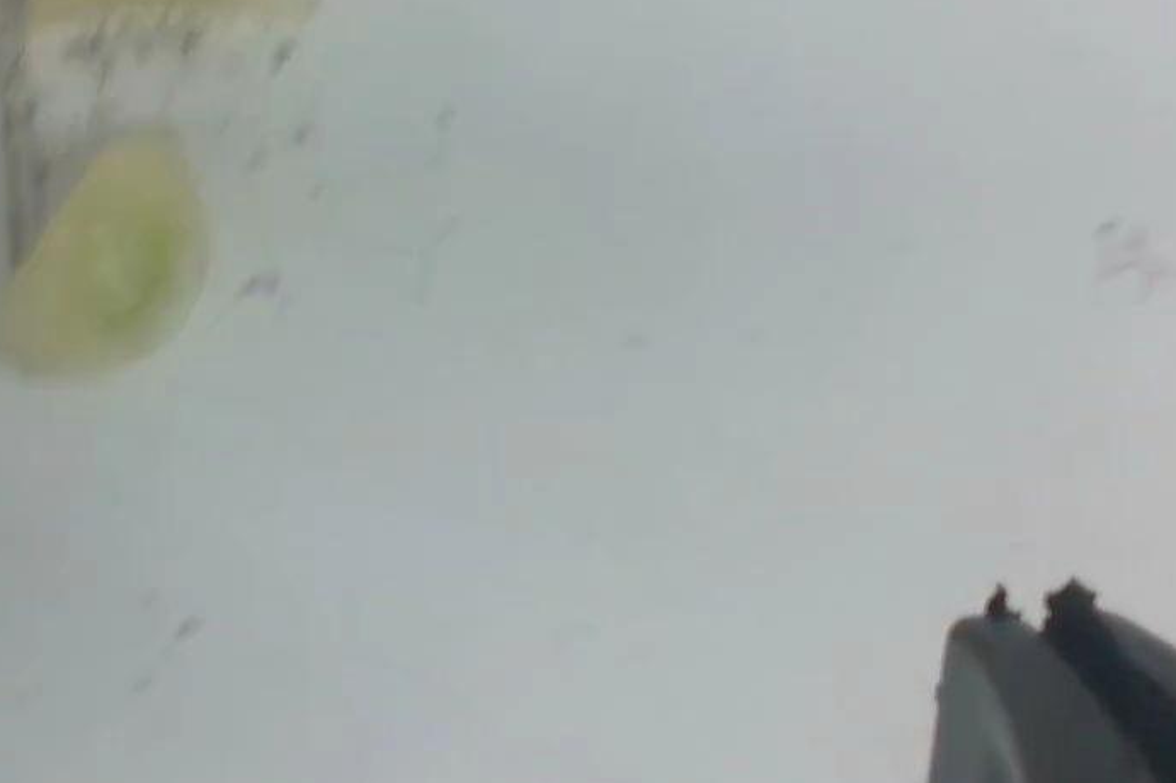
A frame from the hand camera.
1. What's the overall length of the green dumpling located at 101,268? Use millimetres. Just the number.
55
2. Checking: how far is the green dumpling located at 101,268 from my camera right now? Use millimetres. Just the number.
326
